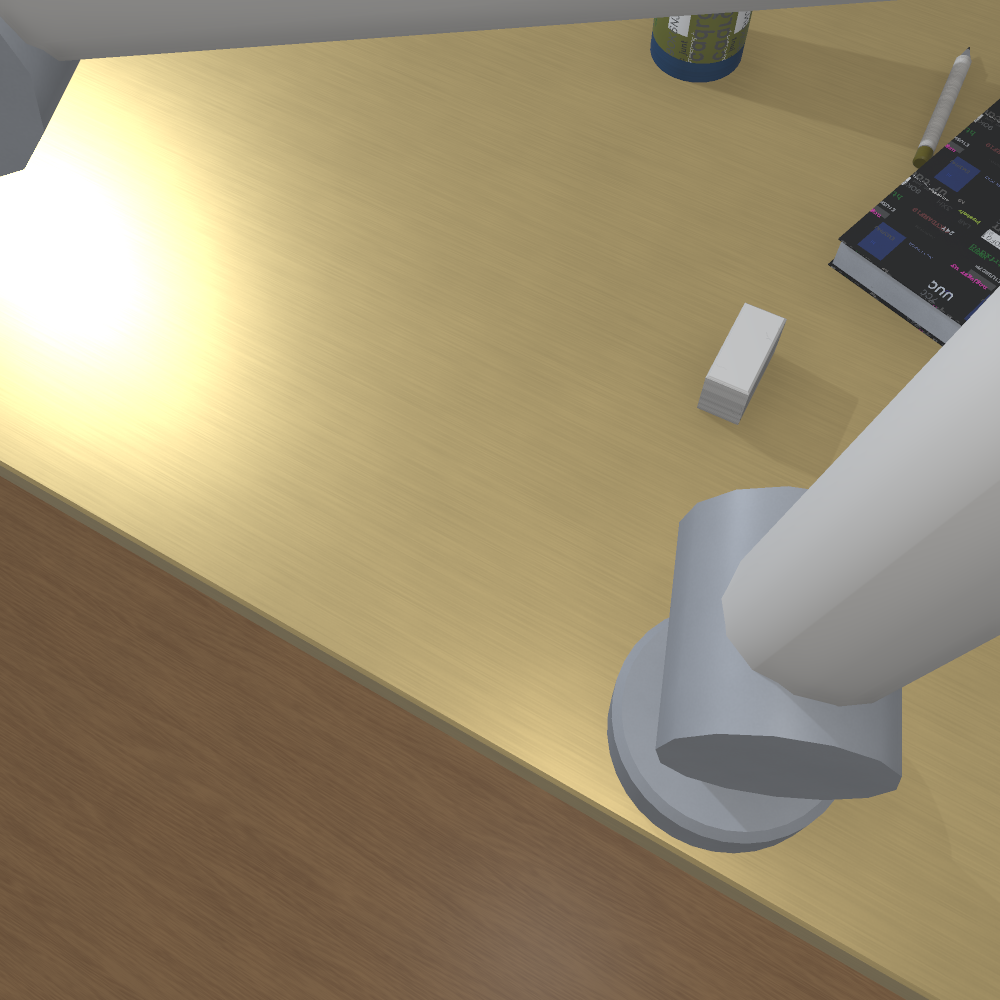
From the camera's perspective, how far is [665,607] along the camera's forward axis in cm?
51.1

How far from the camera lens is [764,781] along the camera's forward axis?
36.8 cm

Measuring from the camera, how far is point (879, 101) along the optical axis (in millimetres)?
663

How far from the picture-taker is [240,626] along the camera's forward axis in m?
1.291

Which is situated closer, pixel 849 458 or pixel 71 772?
pixel 849 458

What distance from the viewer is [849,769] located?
33.6 cm

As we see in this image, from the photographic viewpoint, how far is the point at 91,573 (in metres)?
1.326

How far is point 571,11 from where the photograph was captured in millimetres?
169

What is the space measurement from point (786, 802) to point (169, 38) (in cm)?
36.4

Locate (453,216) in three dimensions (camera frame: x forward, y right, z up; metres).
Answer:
(0.626, -0.028, 0.170)

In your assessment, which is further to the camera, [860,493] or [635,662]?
[635,662]

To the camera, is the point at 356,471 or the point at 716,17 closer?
the point at 356,471

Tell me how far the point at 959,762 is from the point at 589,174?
390mm

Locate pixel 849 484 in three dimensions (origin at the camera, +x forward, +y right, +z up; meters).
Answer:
(0.260, 0.087, 0.004)

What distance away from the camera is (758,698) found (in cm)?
32.5

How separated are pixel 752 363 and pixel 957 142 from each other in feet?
0.700

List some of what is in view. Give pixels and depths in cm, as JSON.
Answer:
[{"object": "block", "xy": [741, 363], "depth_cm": 53.7}]

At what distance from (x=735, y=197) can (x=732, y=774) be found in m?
0.387
